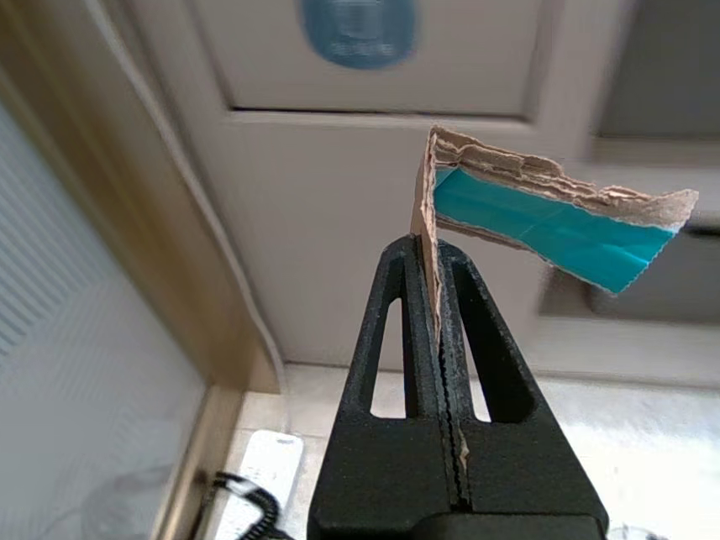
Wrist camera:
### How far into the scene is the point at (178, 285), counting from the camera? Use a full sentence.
The point at (178, 285) appears at a camera distance of 0.740 metres.

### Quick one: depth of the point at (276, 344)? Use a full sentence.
As far as I can tell, the point at (276, 344) is 0.970 metres from the camera.

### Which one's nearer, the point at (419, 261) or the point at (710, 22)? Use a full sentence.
Checking the point at (419, 261) against the point at (710, 22), the one with less depth is the point at (419, 261).

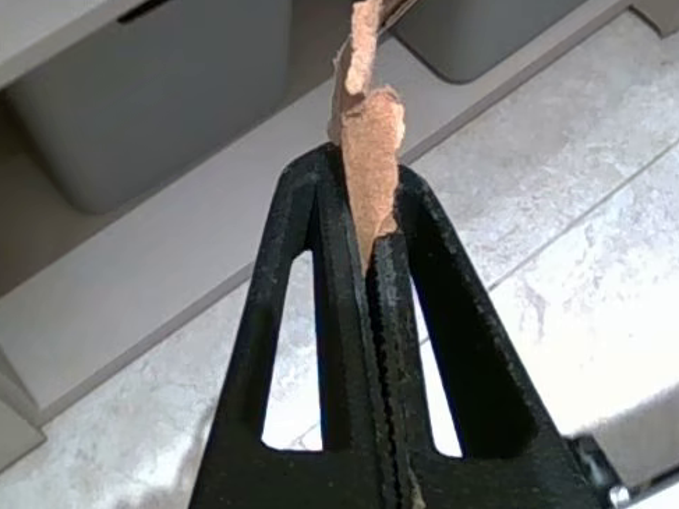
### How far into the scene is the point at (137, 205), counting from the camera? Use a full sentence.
The point at (137, 205) appears at a camera distance of 0.826 metres.

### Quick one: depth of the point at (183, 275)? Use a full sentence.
As far as I can tell, the point at (183, 275) is 0.807 metres from the camera.

